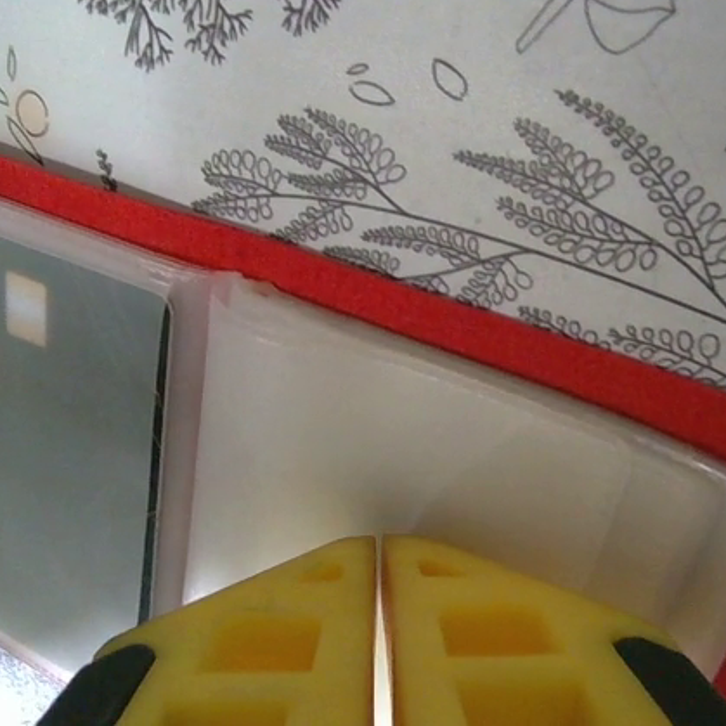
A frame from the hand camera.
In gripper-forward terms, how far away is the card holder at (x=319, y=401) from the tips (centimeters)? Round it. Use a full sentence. The card holder at (x=319, y=401) lies ahead of the gripper tips, along the gripper axis, by 1 centimeter.
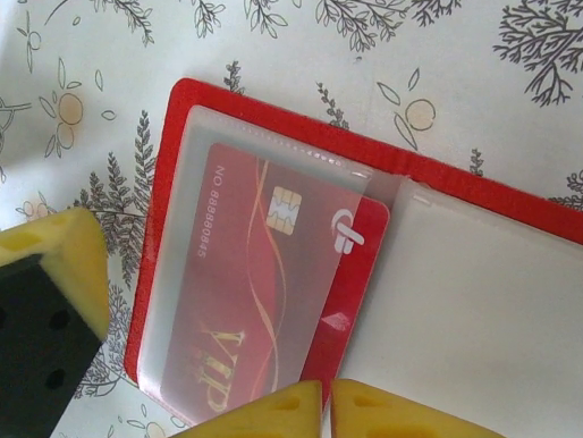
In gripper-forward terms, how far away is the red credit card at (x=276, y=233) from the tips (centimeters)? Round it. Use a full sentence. The red credit card at (x=276, y=233) lies ahead of the gripper tips, along the gripper axis, by 4 centimeters.
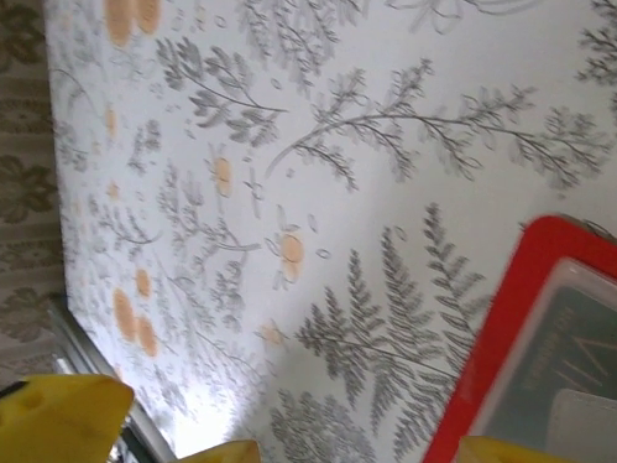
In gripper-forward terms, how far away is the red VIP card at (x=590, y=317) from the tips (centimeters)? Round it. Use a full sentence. The red VIP card at (x=590, y=317) lies ahead of the gripper tips, along the gripper axis, by 2 centimeters.
